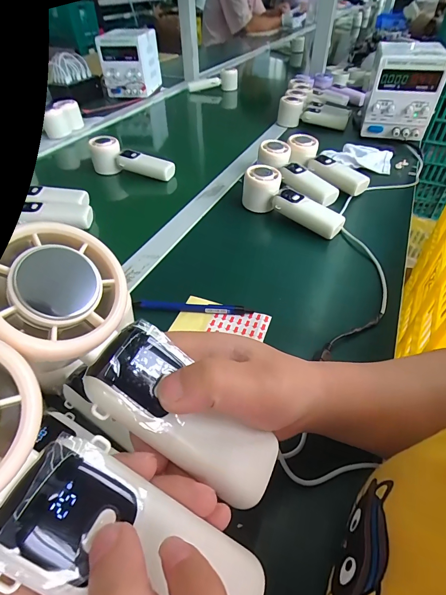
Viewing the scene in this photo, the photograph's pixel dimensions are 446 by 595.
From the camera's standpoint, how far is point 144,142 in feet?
3.555

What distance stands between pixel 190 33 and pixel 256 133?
377 mm

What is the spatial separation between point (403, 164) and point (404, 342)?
35.1cm

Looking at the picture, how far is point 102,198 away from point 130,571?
665mm

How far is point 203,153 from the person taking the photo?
52.06 inches

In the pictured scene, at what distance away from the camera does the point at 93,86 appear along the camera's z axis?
97.6 cm

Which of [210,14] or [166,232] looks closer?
[166,232]

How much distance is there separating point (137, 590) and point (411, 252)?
129.5cm

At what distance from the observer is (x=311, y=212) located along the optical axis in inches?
17.97

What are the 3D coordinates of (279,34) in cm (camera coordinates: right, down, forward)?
(38.5, -177.5, 215.8)

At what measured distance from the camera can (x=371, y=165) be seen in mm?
607

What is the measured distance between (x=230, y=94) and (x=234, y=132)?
0.555 feet

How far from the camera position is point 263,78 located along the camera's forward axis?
173.8cm

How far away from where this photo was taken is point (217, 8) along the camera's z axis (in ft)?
6.703

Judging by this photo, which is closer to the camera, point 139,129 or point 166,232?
point 166,232

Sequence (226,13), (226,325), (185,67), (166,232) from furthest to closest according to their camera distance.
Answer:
(226,13)
(185,67)
(166,232)
(226,325)

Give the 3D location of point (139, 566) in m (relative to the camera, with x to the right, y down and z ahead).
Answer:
(-0.025, 0.080, 0.095)

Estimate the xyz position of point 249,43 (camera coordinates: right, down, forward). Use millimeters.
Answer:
(178, -1680, 2114)

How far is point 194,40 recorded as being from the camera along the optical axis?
3.488 ft

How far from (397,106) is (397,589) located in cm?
77.2

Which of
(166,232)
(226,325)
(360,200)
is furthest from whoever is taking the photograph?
(360,200)

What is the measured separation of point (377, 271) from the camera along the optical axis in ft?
1.357

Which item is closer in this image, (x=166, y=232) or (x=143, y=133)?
(x=166, y=232)
